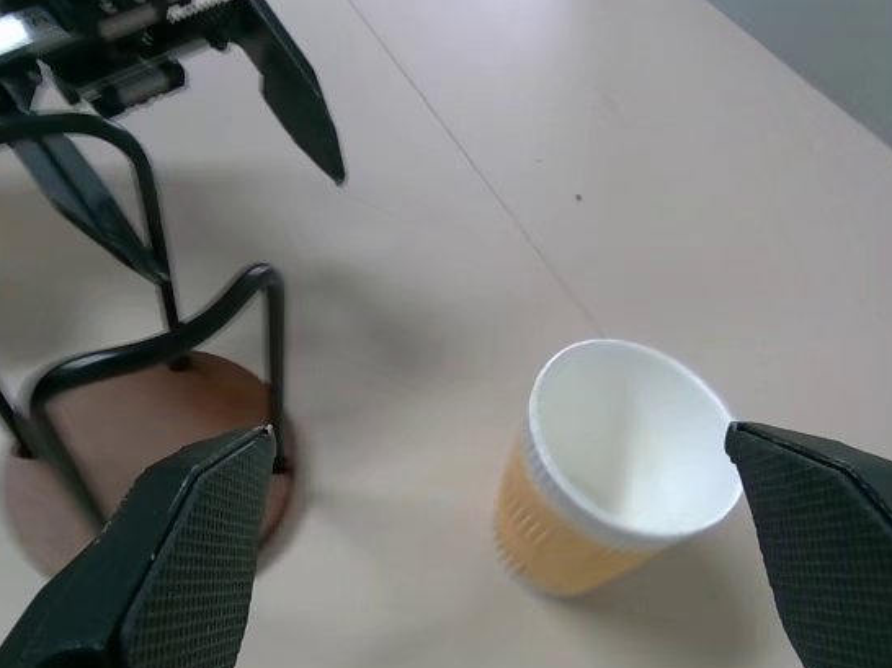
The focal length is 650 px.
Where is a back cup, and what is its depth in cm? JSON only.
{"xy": [621, 466], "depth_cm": 25.8}
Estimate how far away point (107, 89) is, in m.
0.23
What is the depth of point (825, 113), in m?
0.58
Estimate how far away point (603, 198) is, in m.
0.43
